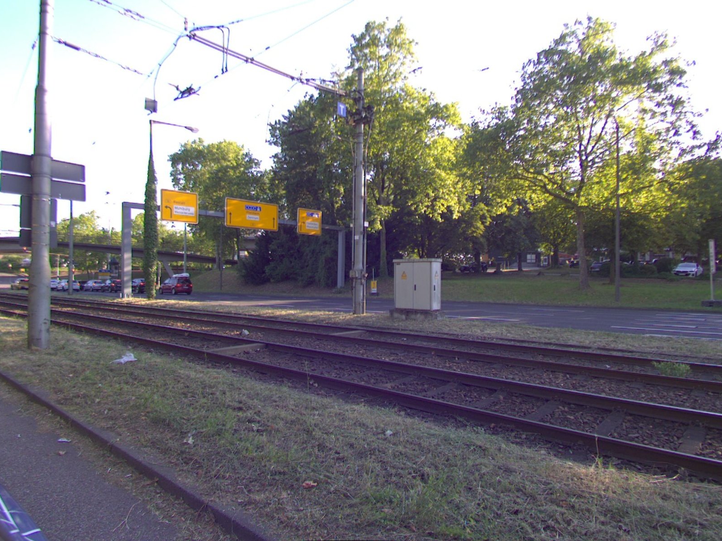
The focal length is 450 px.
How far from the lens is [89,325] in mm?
14457

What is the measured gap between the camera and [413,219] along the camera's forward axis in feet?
134

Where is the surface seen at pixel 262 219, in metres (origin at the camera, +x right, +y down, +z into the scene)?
(-7.40, -3.77, 33.76)

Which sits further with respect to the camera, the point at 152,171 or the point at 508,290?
the point at 508,290

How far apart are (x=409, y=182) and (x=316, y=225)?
29.0ft

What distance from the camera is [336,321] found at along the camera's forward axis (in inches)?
557

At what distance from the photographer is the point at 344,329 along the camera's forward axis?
495 inches

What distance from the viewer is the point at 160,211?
28232 mm

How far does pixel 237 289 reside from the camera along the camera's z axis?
2049 inches

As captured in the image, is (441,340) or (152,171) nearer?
(441,340)

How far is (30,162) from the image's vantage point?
8.24 metres

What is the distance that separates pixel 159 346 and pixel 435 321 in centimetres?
713

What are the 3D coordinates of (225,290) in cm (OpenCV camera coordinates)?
(-1597, 233, 5281)

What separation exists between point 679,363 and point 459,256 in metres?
34.6

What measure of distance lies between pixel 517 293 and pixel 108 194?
83.7 feet

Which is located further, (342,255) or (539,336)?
(342,255)

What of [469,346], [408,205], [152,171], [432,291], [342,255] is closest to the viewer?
[469,346]

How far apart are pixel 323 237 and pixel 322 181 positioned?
18.3 feet

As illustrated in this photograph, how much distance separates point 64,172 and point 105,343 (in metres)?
3.59

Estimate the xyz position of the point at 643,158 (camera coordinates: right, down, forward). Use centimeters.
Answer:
(1549, -600, 2498)

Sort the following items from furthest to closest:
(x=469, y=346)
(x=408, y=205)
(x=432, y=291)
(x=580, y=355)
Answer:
(x=408, y=205)
(x=432, y=291)
(x=469, y=346)
(x=580, y=355)

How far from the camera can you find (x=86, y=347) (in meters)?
8.64

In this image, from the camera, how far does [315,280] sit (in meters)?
44.8
